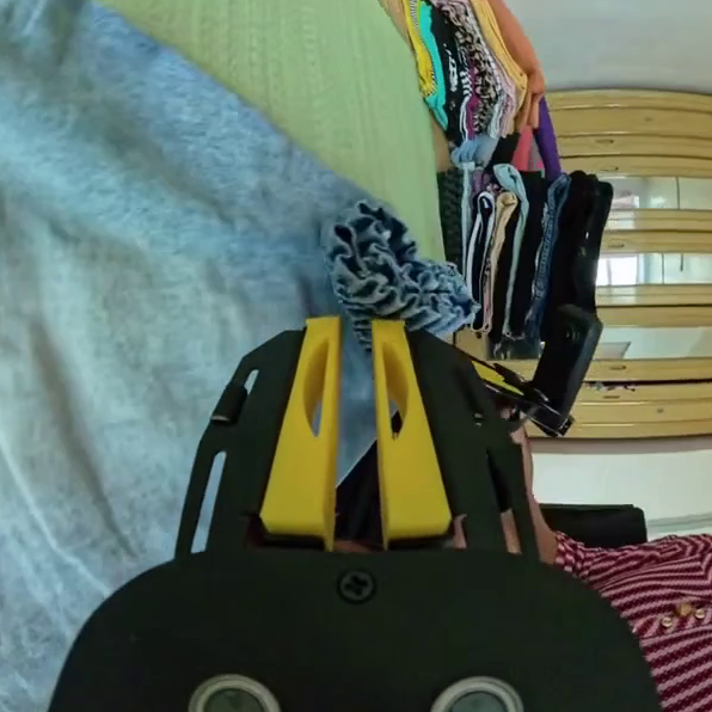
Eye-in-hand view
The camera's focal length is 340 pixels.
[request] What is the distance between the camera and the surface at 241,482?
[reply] 0.070 metres
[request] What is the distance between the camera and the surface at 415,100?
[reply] 0.600 metres
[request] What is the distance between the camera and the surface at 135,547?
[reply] 0.130 metres
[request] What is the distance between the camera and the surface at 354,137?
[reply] 0.347 metres
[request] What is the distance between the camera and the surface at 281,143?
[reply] 0.221 metres
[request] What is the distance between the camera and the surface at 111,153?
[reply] 0.111 metres
